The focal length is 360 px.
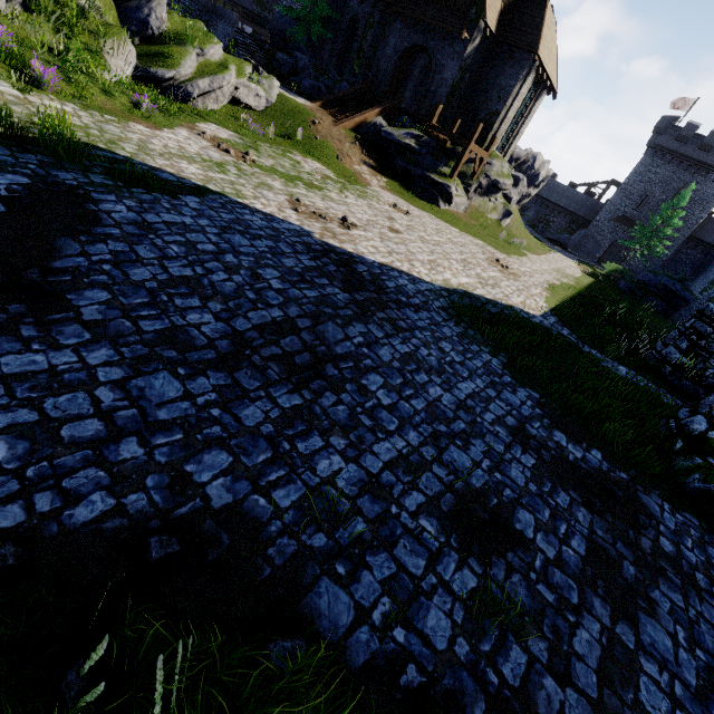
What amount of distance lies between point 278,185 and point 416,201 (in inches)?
489

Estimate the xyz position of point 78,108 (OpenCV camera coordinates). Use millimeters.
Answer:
(-6987, -6231, 8961)

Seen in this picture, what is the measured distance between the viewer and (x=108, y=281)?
4.75 metres

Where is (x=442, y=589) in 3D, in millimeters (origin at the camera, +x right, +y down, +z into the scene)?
(821, 2237, 3434)

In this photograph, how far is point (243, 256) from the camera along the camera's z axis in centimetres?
648

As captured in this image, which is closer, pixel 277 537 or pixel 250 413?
pixel 277 537

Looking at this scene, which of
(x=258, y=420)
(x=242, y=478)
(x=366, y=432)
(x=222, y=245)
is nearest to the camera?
(x=242, y=478)

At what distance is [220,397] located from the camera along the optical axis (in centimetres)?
419

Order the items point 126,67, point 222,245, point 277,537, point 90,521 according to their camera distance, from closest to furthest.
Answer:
point 90,521
point 277,537
point 222,245
point 126,67

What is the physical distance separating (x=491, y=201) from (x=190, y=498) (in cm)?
2808

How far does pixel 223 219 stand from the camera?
24.0 feet

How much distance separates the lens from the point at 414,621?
3.11m

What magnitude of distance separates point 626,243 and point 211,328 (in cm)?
5063

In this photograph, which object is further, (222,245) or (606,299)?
(606,299)

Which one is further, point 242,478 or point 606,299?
point 606,299

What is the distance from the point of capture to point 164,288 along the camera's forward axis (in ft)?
16.7

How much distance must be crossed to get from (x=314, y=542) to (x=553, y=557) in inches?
120

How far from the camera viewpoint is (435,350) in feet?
23.9

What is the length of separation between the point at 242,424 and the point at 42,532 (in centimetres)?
183

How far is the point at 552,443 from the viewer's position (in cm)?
646

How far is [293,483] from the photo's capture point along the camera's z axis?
370cm

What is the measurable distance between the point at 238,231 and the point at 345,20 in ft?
113

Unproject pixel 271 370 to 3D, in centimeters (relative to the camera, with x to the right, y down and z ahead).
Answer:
(-116, 19, 487)
